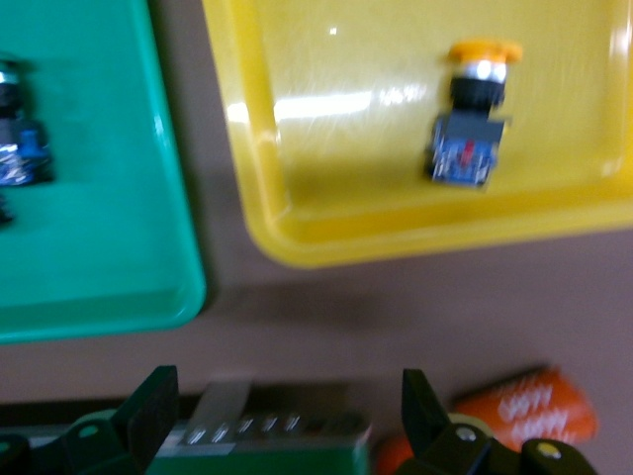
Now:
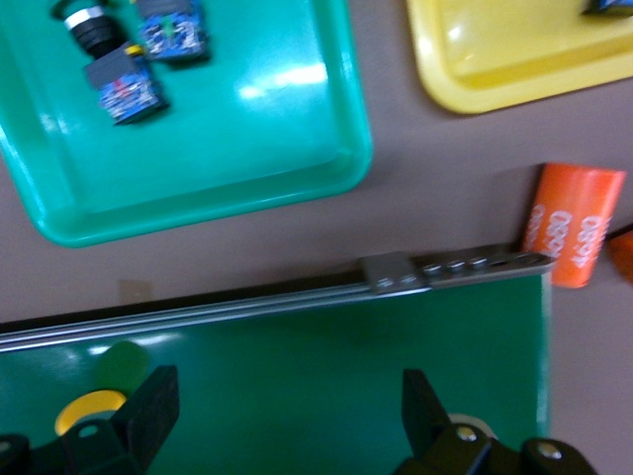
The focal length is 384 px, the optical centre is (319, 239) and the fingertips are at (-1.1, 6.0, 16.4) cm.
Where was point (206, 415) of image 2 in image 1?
out of view
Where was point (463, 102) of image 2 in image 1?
[288, 255]
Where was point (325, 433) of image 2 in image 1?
out of view
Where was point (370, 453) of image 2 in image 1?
out of view
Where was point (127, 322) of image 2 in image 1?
out of view
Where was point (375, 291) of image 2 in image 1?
[184, 444]
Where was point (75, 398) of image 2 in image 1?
out of view
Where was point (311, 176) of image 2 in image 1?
[149, 303]
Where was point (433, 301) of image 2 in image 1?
[236, 467]
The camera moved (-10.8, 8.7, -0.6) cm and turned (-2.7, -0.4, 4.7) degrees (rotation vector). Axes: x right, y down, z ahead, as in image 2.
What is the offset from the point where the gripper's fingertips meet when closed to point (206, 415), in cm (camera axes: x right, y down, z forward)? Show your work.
Same point in image 1: out of view, so can't triangulate
Depth by eye: about 26.7 cm
Right of the camera: about -7.9 cm
Down from the camera: about 12.4 cm
Offset = (right, down, depth) - fingertips = (-7.9, 12.4, 26.7) - (-1.1, 6.0, 16.4) = (-6.8, 6.4, 10.3) cm
Is that point where the fingertips would close? no
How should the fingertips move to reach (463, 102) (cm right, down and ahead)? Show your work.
Same point in image 1: (288, 255)
Lens distortion: small
Without the rotation = (288, 255) rotated by (2.7, 0.4, -4.7) degrees = (291, 239)
Disparity in x = 291 - 463 = -172 px
Pixels from centre = 291 - 319 = -28 px
Depth = (focal length * move right - pixels from centre * move ahead) / disparity = (384 * (-10.8) - (-28) * (-0.6)) / (-172) = (-4147.2 - 16.8) / (-172) = -4164 / (-172) = 24.2 cm
Right of the camera = (x - centre x) * depth / focal length = (463 - 319) * 24.2 / 384 = 9.1 cm
Down from the camera = (y - centre y) * depth / focal length = (102 - 239) * 24.2 / 384 = -8.6 cm
Offset = (right, down, depth) - fingertips = (9.1, -8.6, 24.2) - (-1.1, 6.0, 16.4) = (10.2, -14.6, 7.8) cm
Is that point where the fingertips would close? no
